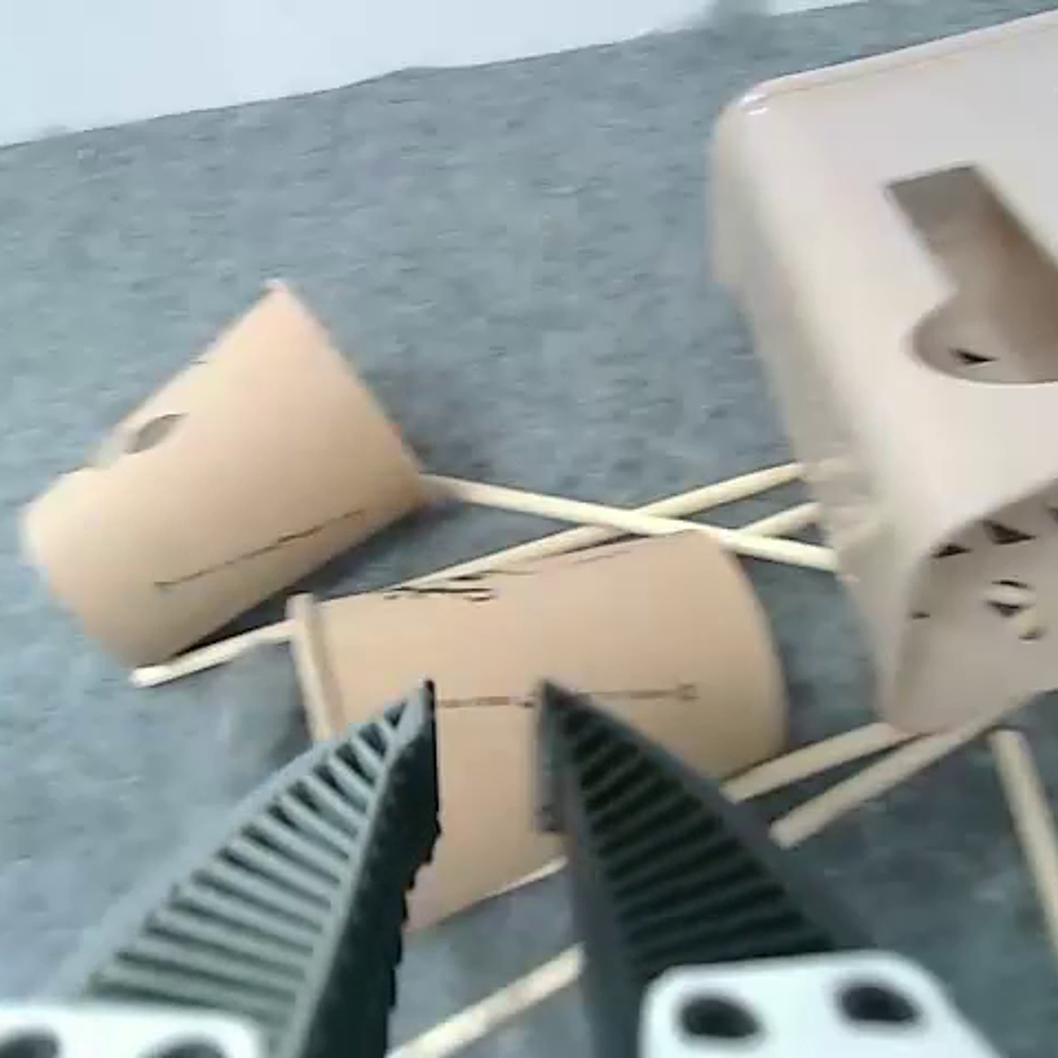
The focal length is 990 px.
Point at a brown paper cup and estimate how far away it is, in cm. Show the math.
Pixel: (261, 463)
Edges: (62, 599), (360, 383)
Span in the image = √((360 - 62)² + (599 - 383)²) = 368 px
Real span ≈ 8.9 cm
Depth = focal length × real span / span in the image = 990 × 8.9 / 368 = 23.9 cm
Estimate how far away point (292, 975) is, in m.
0.08
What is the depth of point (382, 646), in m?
0.20
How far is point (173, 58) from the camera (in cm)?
45.7
